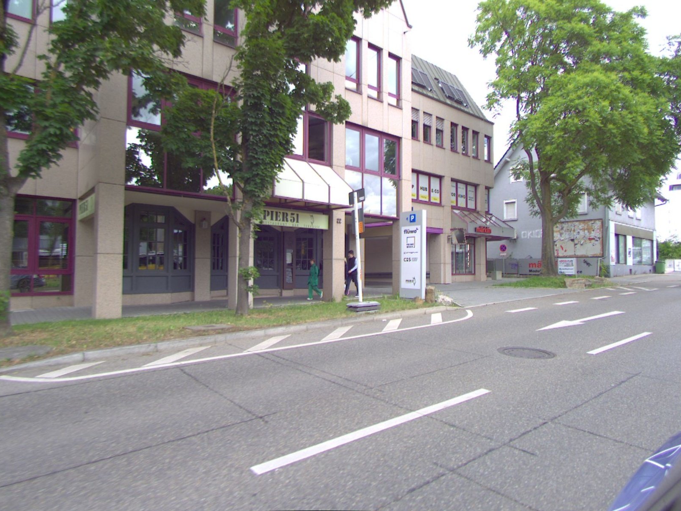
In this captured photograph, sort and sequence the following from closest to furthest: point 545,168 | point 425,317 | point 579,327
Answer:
point 579,327, point 425,317, point 545,168

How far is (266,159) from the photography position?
32.3 ft

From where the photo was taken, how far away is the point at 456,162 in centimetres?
2552

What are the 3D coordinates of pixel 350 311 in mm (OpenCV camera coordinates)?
(231, 1251, 9929)

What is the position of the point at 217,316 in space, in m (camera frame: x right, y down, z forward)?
(-2.61, 1.25, 8.87)

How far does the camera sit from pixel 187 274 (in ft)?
48.7

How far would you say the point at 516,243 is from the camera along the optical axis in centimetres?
3500

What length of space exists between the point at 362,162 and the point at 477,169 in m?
13.4

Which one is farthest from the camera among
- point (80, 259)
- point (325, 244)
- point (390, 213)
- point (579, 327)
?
point (390, 213)

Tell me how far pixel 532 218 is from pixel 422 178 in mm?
14705

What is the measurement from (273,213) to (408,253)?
16.0 ft

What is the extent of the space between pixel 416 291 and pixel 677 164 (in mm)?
15667

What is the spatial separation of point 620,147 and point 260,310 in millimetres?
17651

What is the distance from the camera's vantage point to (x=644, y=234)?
113 feet

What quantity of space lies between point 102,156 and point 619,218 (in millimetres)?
32634

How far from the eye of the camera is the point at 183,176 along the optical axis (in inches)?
457

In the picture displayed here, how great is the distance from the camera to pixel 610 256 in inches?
1180

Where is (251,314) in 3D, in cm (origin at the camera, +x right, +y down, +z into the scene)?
(-201, 129, 944)

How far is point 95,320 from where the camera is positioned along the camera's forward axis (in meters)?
8.42

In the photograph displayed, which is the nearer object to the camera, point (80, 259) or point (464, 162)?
point (80, 259)

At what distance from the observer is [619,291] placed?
17.8m

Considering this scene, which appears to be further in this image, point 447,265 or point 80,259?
point 447,265

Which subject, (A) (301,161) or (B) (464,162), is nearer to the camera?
(A) (301,161)
